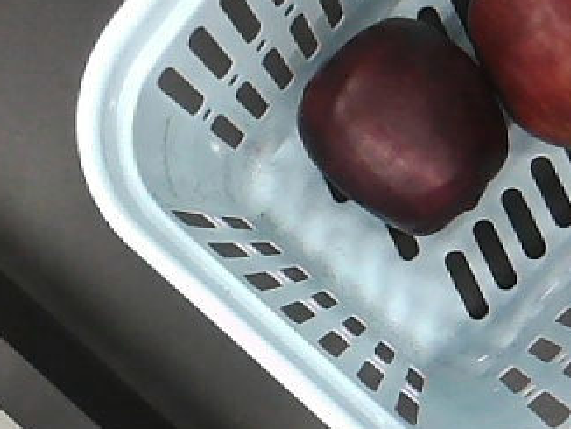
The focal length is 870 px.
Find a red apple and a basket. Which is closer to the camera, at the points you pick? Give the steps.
Red apple: at (401, 121), depth ~ 33.2 cm
Basket: at (500, 358), depth ~ 37.9 cm
Comparison: 33.2 < 37.9
Closer to the camera: red apple
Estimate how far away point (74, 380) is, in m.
0.376
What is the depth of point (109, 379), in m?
0.404
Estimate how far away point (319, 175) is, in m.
0.392
